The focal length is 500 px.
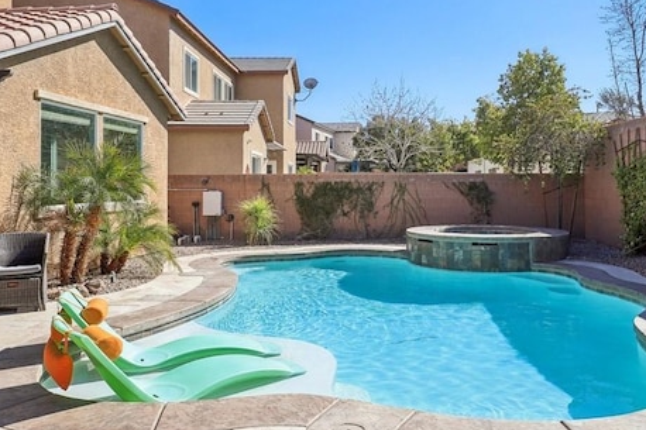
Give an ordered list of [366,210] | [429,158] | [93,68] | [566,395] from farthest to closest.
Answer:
[429,158] → [366,210] → [93,68] → [566,395]

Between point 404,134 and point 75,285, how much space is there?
85.7 ft

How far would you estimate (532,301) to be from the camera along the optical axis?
10.9m

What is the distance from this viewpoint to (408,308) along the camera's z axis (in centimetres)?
1068

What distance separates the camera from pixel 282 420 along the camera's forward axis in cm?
462

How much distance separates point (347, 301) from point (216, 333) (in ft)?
12.4

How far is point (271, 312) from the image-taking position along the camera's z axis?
34.8 feet

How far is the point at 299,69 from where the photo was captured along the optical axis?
111 feet

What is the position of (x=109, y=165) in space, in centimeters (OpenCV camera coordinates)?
(-410, -98, 1012)

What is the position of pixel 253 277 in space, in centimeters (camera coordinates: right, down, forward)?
(-183, 164, 1386)

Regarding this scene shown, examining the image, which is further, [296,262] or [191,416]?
[296,262]

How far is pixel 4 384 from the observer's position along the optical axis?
18.5 feet

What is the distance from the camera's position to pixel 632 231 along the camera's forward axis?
43.5 ft

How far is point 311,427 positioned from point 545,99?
15.1m

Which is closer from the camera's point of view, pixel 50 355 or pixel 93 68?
pixel 50 355

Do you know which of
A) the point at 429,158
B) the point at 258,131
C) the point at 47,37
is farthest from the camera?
the point at 429,158

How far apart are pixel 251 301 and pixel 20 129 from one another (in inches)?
215

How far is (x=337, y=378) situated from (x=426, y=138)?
27.9m

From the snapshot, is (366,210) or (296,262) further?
(366,210)

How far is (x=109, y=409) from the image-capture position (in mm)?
5046

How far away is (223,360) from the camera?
22.6ft

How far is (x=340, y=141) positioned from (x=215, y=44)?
34.0 meters

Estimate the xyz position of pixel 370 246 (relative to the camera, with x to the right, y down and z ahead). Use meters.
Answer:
(1.63, 1.03, 17.03)
